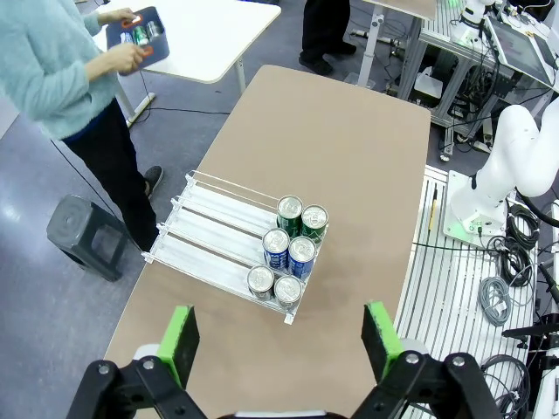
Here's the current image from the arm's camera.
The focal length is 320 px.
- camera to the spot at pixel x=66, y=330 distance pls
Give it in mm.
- Somewhere near 1451 millimeters.
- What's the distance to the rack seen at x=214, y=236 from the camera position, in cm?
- Close to 74.0 centimeters.
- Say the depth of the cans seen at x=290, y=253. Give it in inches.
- I'd say 22.7 inches.
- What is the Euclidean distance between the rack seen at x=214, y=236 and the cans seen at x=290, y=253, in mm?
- I get 242 millimeters.
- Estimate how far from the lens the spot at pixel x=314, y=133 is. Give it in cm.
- Its depth is about 87.6 centimeters.
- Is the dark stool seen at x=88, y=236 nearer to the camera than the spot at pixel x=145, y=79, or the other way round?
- The dark stool seen at x=88, y=236, I think.
